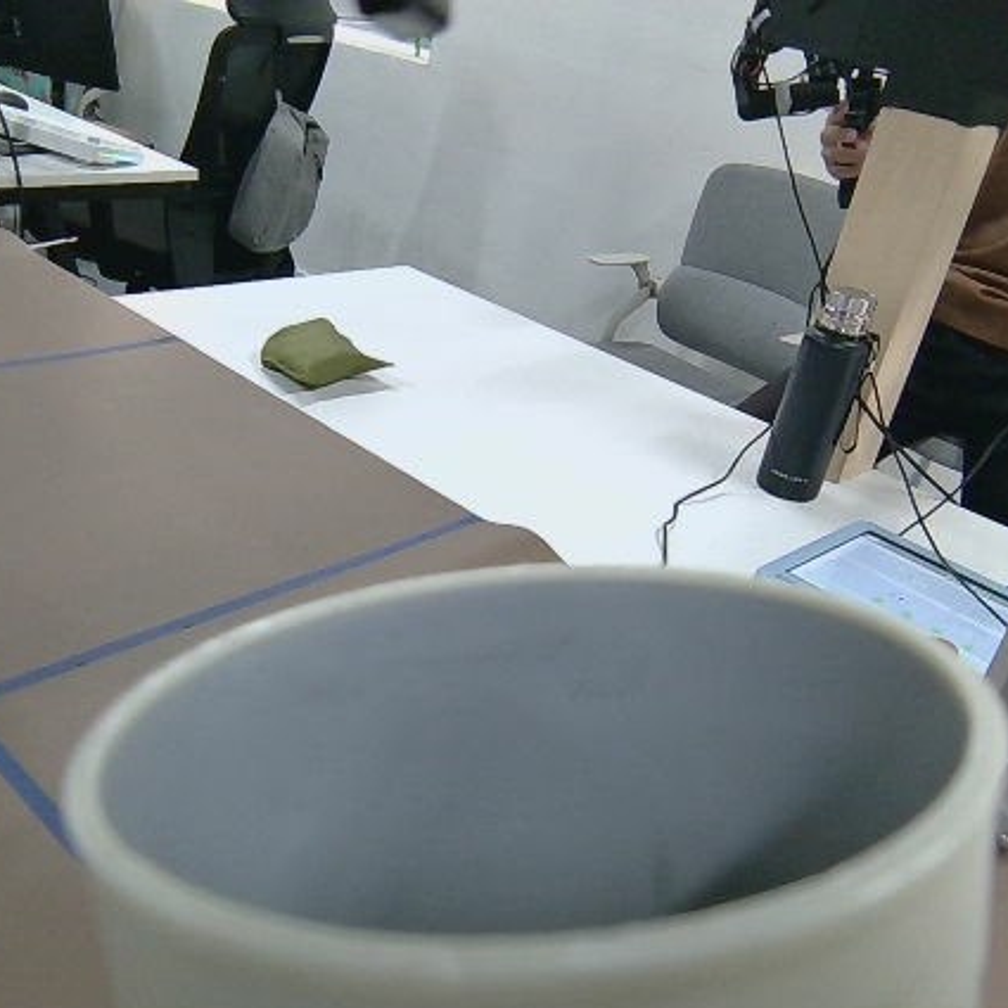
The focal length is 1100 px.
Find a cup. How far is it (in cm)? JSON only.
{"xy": [537, 852], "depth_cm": 14.5}
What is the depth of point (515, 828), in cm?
14.5
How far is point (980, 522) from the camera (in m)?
1.218
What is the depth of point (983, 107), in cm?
105.5
